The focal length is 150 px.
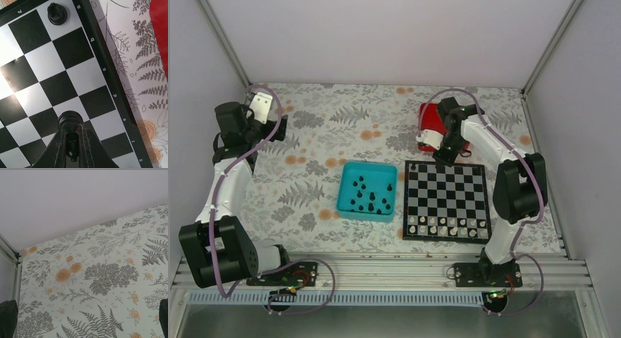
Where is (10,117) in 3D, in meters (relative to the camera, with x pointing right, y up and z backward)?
(-0.085, -0.039, -0.167)

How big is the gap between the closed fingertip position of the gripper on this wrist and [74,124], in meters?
0.01

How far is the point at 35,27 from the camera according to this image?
140 millimetres

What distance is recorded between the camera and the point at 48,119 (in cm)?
17.0

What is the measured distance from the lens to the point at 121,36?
162mm

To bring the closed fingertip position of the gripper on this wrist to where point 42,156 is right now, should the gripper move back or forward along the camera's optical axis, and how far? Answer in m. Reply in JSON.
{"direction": "back", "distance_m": 0.034}

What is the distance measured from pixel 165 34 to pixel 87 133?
0.12 metres

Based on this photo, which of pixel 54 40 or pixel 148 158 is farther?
pixel 148 158

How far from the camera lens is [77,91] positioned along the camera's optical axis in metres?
0.16

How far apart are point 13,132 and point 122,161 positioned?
0.464 feet

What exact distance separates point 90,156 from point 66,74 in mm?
104

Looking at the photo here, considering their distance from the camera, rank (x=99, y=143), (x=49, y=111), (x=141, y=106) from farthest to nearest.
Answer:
1. (x=141, y=106)
2. (x=49, y=111)
3. (x=99, y=143)

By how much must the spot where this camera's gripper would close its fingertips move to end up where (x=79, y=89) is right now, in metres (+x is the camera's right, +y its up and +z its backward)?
(0.000, 0.029, -0.066)

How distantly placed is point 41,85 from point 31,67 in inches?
0.84

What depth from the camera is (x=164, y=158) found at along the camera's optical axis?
214mm

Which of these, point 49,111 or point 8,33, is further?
point 49,111

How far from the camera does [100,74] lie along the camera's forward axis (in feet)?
0.51

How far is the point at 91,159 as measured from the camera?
6.0 cm

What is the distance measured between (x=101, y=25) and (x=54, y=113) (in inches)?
4.24

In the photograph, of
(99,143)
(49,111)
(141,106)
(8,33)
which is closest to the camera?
(99,143)

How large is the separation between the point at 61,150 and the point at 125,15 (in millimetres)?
143

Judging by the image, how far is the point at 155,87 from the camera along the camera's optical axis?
0.18m

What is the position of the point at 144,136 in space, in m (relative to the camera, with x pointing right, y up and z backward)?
(0.079, -0.069, -0.202)

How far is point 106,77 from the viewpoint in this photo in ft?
0.52

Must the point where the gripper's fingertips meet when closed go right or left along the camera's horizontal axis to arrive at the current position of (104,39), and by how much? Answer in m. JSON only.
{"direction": "right", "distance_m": 0.025}

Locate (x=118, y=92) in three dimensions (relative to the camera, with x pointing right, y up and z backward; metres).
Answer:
(0.036, -0.009, -0.164)
